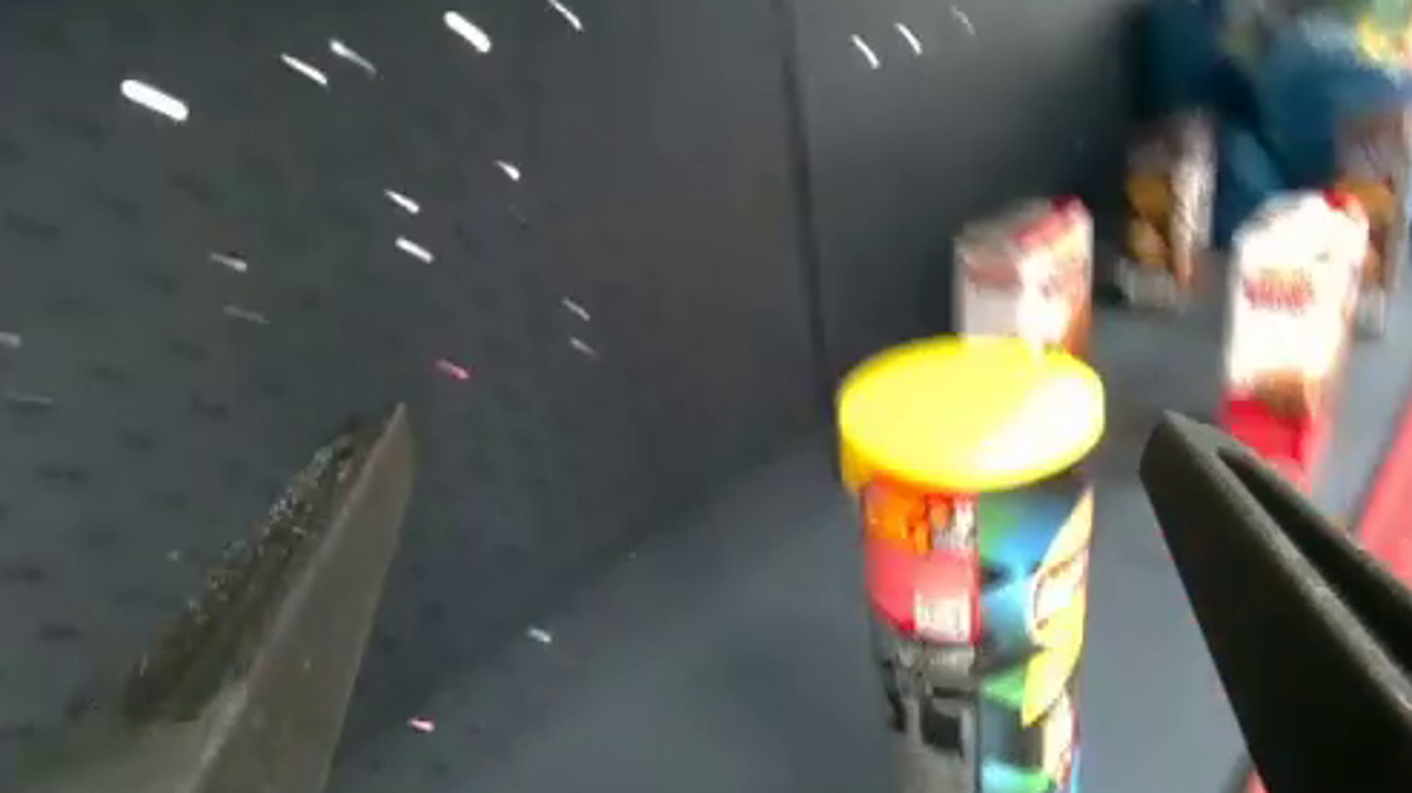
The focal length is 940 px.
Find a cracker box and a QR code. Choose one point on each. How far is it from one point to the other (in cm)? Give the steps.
Cracker box: at (1172, 156), depth ≈ 88.0 cm
QR code: at (943, 611), depth ≈ 27.0 cm
Gap across the image ≈ 51.2 cm
Depth gap = 88.0 − 27.0 = 61.0 cm
Distance = √(gap across the image² + depth gap²) = √(51.2² + 61.0²) = 79.6 cm
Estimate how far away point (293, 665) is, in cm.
9.0
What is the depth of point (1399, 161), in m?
0.756
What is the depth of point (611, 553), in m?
0.517
